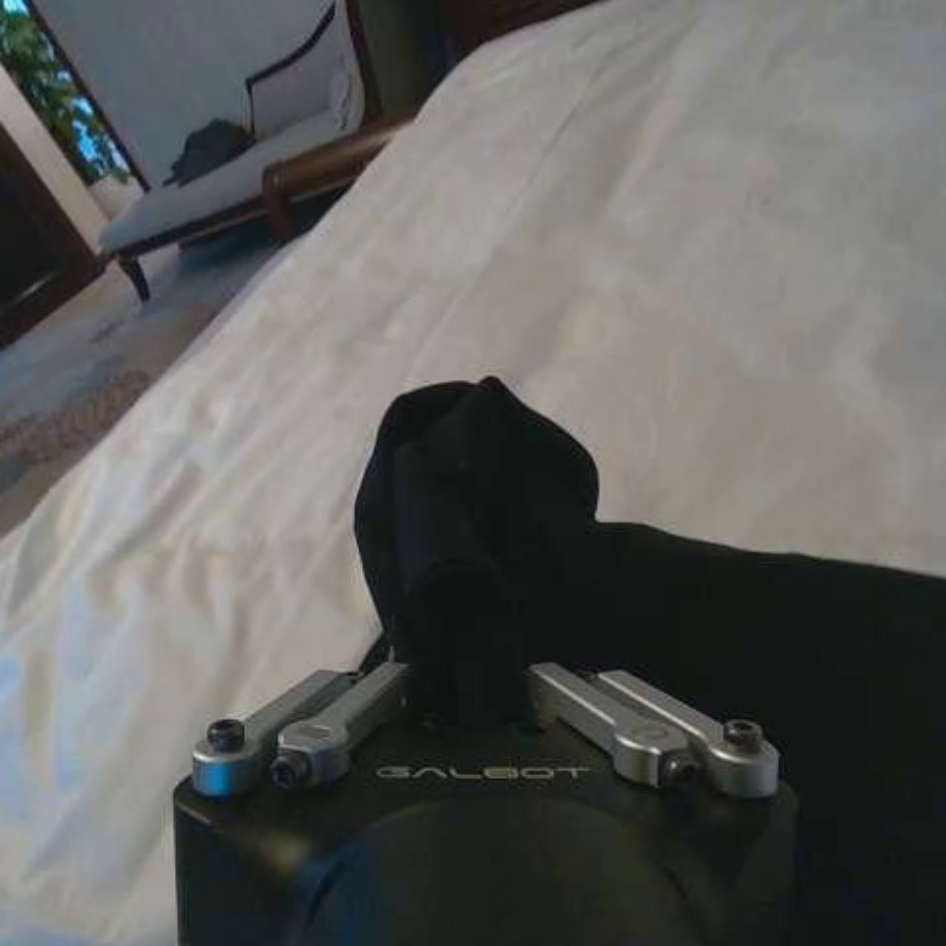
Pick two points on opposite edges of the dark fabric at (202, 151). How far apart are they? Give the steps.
Actual size ≈ 40.7 cm
Opposite edges: (171, 169), (243, 128)
Size in the image = √((243 − 171)² + (169 − 128)²) = 83 px
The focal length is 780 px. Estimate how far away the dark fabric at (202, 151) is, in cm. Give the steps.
Distance from the camera = focal length × actual size ÷ size in the image = 780 × 40.7 ÷ 83 = 382.5 cm
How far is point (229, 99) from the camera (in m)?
3.786
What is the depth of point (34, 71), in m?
4.749
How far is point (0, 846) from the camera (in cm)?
36.7
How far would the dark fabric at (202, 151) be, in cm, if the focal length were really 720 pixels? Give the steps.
Distance from the camera = focal length × actual size ÷ size in the image = 720 × 40.7 ÷ 83 = 353.1 cm
